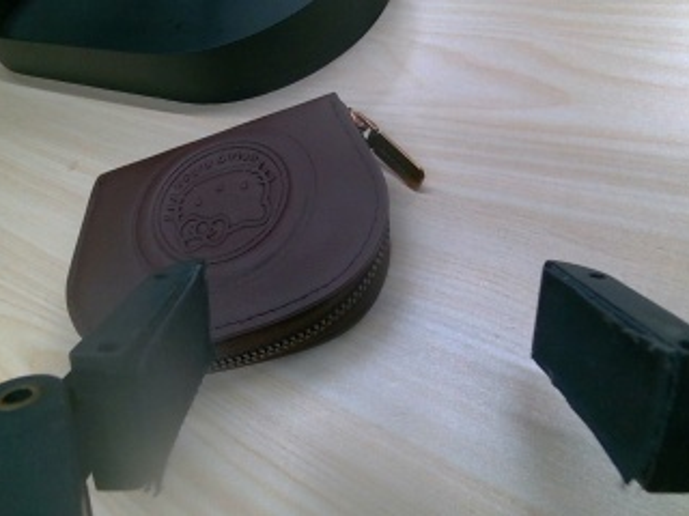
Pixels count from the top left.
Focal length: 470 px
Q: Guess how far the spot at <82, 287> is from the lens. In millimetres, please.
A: 148 mm
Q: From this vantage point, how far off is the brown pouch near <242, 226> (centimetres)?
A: 14.5 cm
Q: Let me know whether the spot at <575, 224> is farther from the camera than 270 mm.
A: no
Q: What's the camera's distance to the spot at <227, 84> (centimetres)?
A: 20.9 cm
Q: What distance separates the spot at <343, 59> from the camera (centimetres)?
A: 21.3 cm
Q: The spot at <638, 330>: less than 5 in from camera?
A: yes
